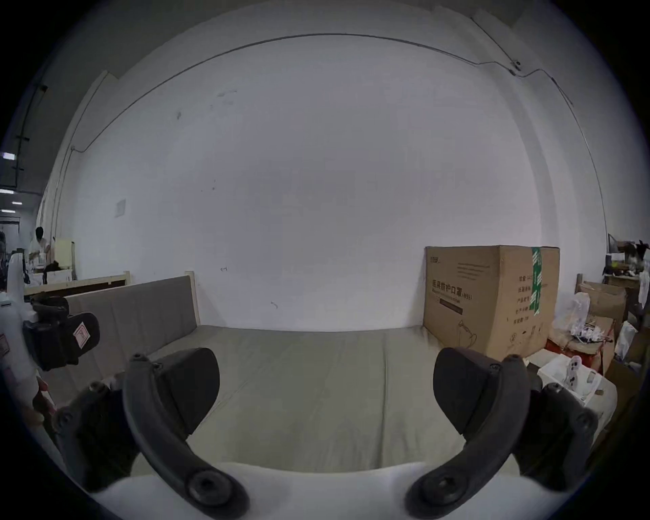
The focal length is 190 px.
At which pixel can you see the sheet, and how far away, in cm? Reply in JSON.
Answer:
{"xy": [316, 386], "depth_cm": 58.7}

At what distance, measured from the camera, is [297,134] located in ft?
3.496

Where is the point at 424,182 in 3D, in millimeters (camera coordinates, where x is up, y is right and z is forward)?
(493, 626, 1047)

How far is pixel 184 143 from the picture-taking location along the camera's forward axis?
1095mm

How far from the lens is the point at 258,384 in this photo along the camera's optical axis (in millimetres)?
580

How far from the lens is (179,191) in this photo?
1115 millimetres

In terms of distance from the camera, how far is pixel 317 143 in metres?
1.064

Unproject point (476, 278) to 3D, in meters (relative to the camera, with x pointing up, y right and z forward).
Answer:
(-0.069, 0.593, 0.597)

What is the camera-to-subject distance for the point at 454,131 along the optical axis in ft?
3.285

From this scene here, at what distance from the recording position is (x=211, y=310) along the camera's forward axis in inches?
45.13

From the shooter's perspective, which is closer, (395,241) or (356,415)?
(356,415)

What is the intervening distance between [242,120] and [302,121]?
0.460 meters

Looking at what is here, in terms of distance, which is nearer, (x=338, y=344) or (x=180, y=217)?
(x=338, y=344)

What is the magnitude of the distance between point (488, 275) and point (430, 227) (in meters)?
0.596

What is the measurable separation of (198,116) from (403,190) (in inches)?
68.18

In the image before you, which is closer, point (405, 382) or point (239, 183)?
point (405, 382)

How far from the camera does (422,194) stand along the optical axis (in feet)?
3.456

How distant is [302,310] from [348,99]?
1460mm
